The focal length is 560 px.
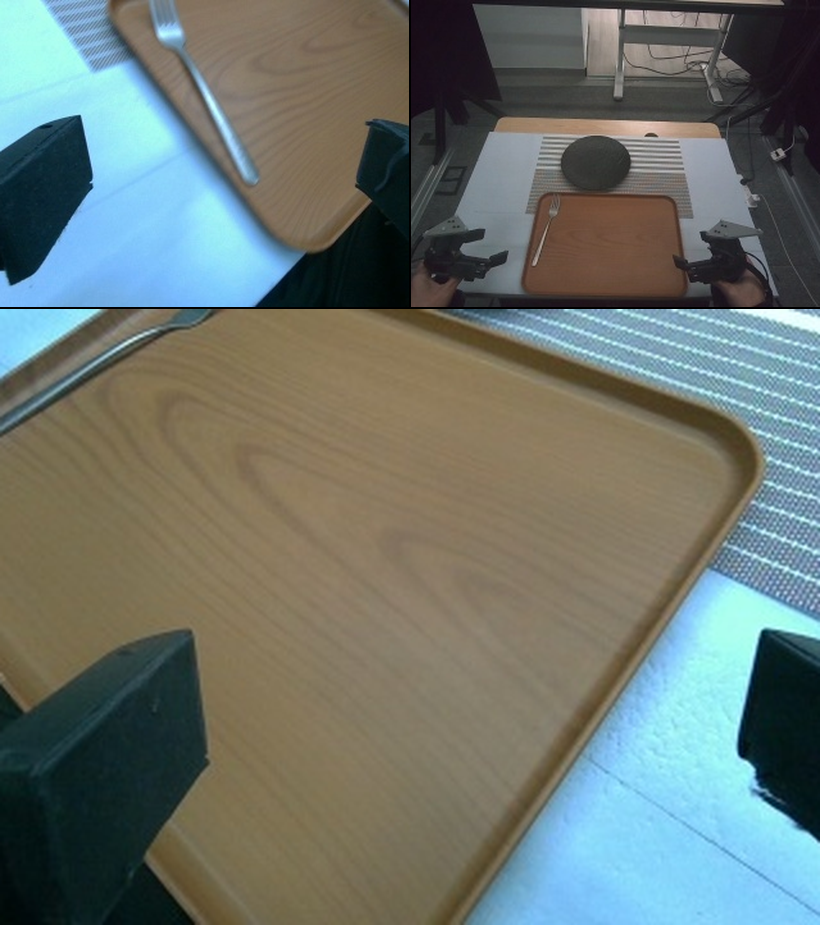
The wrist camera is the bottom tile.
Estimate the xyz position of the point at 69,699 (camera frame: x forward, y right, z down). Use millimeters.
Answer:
(70, -42, 10)

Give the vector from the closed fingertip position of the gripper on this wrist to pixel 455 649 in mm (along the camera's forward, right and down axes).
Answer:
(91, 6, 3)

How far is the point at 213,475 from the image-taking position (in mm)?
271

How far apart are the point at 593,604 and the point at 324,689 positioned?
10.3 centimetres

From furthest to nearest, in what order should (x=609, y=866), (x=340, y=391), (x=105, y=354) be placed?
1. (x=105, y=354)
2. (x=340, y=391)
3. (x=609, y=866)

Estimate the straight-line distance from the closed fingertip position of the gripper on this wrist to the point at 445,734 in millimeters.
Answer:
82

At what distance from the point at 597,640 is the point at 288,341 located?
0.806 ft

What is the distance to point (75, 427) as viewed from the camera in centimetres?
30.8

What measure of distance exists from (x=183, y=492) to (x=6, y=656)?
0.103m

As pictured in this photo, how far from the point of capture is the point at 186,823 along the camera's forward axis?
0.186m

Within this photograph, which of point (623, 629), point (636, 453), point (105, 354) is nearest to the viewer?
point (623, 629)

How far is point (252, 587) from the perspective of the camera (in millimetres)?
233

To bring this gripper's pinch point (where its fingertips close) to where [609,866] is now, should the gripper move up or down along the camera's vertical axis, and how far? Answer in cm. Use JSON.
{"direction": "down", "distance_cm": 6.6}

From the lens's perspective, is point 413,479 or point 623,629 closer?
point 623,629

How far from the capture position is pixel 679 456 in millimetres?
231

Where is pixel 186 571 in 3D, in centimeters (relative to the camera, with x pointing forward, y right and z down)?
(24.3, -9.7, -2.0)

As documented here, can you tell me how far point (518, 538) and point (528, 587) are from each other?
0.077 ft

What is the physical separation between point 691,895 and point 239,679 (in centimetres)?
16.5

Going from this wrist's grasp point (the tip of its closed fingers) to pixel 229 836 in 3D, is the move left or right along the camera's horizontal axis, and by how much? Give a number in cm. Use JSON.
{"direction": "left", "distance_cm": 7.0}

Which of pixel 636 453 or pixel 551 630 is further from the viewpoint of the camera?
pixel 636 453

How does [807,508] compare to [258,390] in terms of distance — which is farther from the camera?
[258,390]

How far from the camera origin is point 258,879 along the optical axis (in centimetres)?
17.4

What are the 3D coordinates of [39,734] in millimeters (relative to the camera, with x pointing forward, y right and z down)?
(62, -41, 13)

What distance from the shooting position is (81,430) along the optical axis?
0.306 metres

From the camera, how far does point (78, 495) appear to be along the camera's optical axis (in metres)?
0.280

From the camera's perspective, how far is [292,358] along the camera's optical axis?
307 millimetres

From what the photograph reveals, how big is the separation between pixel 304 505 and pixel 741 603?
0.596 feet
